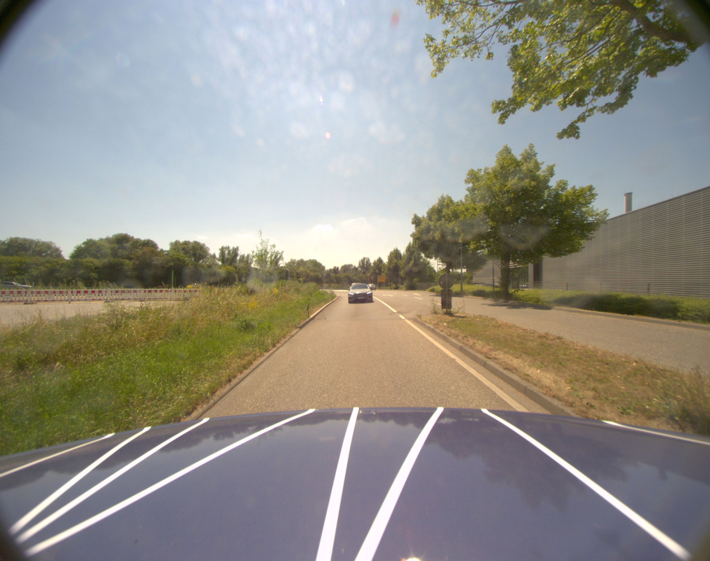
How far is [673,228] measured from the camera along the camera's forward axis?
18560mm

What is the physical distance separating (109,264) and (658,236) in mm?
86485

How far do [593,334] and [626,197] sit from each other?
265 feet

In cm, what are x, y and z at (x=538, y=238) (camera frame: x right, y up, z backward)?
(974, 239, -1337)

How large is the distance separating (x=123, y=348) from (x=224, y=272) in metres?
73.4

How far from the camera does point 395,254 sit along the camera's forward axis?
59.0 m

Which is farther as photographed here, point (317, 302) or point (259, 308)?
point (317, 302)

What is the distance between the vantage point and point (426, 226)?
80.4 feet

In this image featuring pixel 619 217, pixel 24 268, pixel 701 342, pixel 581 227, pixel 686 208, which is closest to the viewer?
pixel 701 342

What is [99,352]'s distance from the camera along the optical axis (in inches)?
169

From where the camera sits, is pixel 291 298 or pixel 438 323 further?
pixel 291 298

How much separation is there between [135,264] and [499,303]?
72.4m

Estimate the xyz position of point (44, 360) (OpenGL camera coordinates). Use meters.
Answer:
(-4.75, -1.17, -3.80)

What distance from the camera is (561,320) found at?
358 inches

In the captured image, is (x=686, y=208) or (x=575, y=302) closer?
(x=575, y=302)

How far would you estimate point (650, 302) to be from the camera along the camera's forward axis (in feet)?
38.2

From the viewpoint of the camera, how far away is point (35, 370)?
3.68 m

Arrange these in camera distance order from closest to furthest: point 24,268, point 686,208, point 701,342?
point 701,342, point 686,208, point 24,268

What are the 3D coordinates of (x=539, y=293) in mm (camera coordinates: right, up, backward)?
(13768, -778, -18774)

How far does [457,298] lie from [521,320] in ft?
35.3

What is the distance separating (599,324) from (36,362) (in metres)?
13.6

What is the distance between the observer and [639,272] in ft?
71.0

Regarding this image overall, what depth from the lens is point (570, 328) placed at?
7837 mm
